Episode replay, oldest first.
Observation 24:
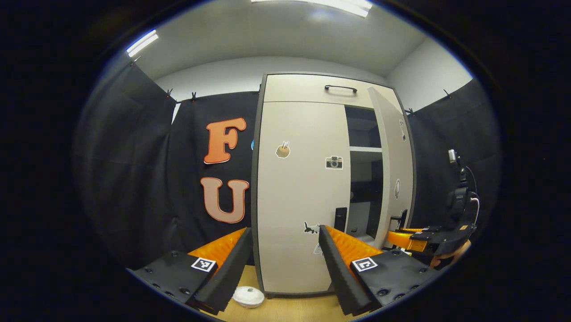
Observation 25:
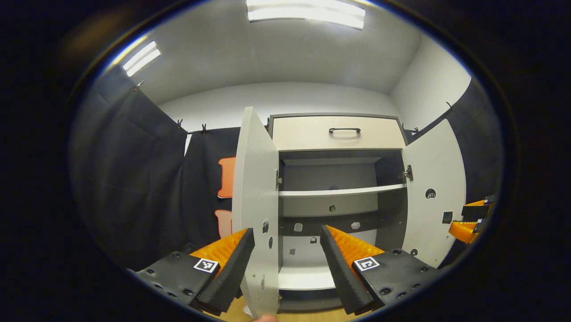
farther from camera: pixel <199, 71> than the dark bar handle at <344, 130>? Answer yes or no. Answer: yes
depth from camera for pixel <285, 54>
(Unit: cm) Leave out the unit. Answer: 130.0
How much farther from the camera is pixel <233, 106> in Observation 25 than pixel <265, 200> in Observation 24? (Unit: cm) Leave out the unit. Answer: 124.2
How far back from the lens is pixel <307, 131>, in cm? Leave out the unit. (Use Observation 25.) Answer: 45.8
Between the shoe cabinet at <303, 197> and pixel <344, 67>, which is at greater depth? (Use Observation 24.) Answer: pixel <344, 67>
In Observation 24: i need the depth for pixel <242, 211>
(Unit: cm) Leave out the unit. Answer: 76.4
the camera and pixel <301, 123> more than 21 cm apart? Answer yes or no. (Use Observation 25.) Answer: yes
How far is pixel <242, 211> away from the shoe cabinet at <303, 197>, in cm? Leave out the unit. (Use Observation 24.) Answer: 53.6
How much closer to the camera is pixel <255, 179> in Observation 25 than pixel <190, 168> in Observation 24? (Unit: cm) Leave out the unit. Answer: 54.8
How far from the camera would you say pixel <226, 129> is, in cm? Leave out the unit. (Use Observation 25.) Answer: 92.9
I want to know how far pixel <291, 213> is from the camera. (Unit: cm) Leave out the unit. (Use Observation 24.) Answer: 36.6
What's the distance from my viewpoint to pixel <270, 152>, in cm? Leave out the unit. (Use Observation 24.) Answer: 39.3
